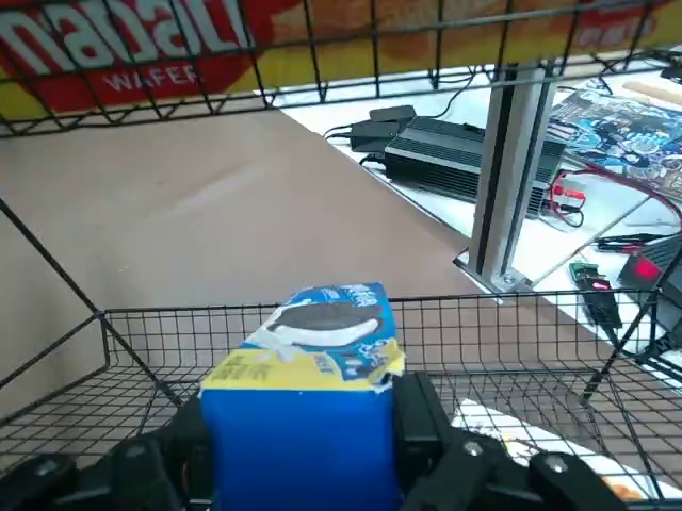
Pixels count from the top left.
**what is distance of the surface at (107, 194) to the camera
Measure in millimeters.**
742 millimeters

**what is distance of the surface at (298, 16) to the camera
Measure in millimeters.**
83 millimeters

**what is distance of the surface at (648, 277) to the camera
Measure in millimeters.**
440 millimeters

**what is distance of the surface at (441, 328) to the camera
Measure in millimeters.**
457 millimeters

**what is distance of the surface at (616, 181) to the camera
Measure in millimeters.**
607 millimeters

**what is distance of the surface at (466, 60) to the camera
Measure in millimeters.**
93 millimeters

